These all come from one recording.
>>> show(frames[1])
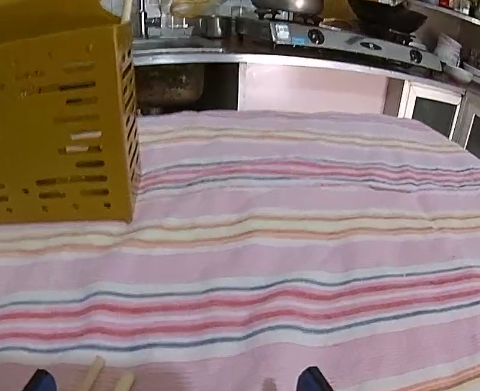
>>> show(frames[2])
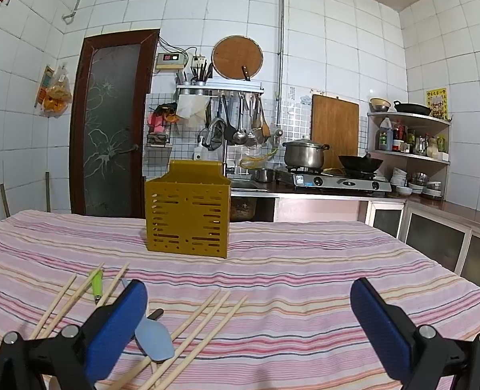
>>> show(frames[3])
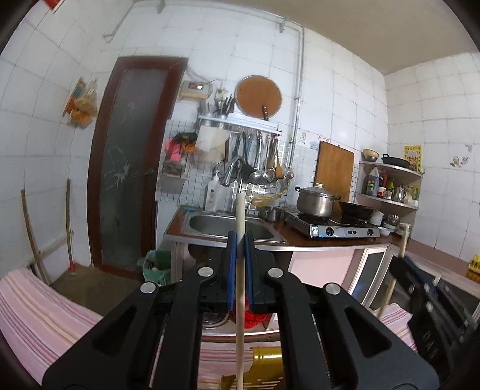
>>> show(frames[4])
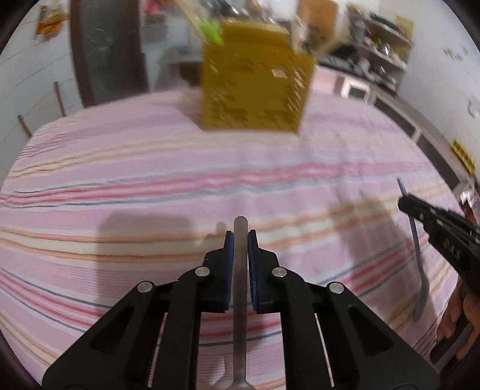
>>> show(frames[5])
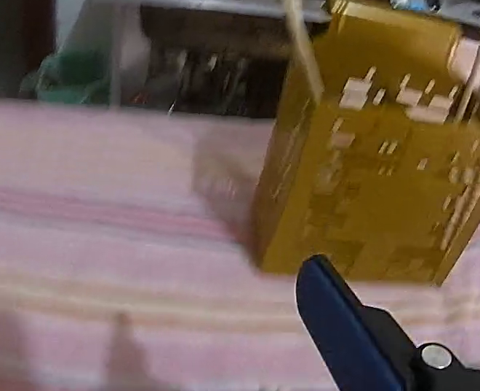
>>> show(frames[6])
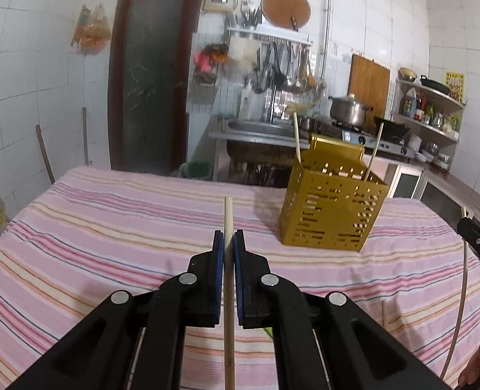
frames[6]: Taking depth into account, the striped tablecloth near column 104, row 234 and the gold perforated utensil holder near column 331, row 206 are 0.346 metres apart.
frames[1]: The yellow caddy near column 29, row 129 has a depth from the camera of 0.202 metres.
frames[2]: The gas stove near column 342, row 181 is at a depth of 1.357 metres.
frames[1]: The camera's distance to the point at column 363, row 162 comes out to 0.346 metres.
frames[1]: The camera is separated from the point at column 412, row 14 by 1.172 metres.
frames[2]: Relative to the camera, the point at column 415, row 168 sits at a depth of 1.794 metres.
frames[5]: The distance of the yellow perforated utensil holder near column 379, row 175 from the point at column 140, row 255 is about 0.155 metres.
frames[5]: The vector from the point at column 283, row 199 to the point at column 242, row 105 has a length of 1.180 metres.
